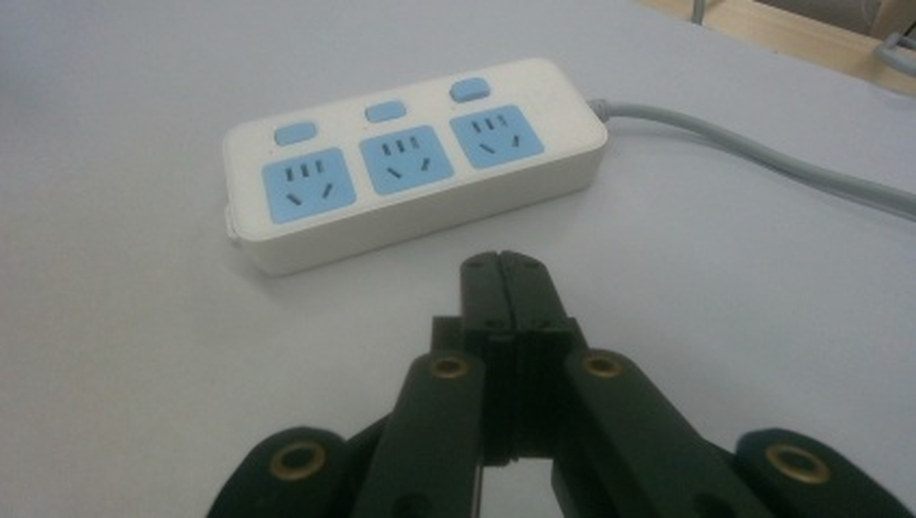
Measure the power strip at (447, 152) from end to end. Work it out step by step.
Actual size: about 16.7 cm
Endpoints: (227, 208), (595, 116)
Size in the image = sqrt((595 - 227)^2 + (208 - 116)^2) = 379 px
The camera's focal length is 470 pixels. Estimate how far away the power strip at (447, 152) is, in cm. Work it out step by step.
Distance from the camera = focal length * actual size / size in the image = 470 * 16.7 / 379 = 20.7 cm
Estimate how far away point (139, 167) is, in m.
0.240
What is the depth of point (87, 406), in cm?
17.4
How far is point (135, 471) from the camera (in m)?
0.163
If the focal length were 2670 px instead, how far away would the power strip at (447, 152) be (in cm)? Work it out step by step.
Distance from the camera = focal length * actual size / size in the image = 2670 * 16.7 / 379 = 117.6 cm
